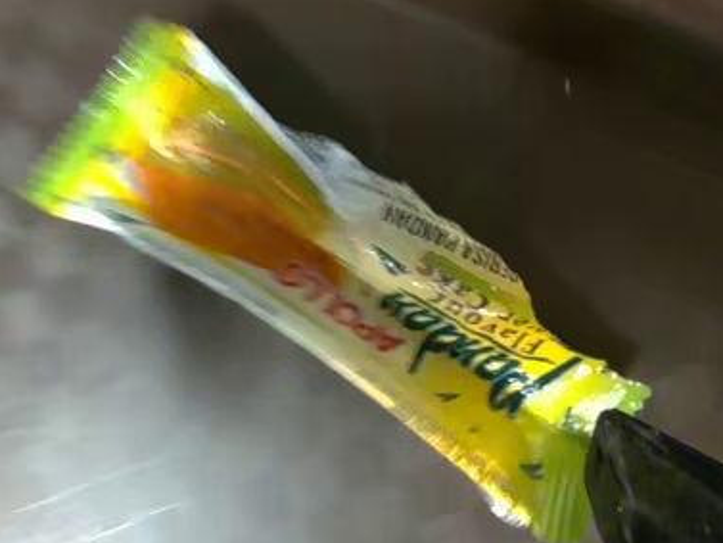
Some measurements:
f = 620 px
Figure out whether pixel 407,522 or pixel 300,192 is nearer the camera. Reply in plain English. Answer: Looks like pixel 300,192.
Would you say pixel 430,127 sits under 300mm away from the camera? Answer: yes
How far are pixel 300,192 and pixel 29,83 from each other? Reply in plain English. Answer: Roughly 75mm.
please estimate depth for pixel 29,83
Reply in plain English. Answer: It's about 141mm away.
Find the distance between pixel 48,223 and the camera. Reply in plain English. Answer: 144mm.
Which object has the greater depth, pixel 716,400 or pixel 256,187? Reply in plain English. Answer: Pixel 716,400, I'd say.
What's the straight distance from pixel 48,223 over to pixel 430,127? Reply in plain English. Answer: I'd say 96mm.
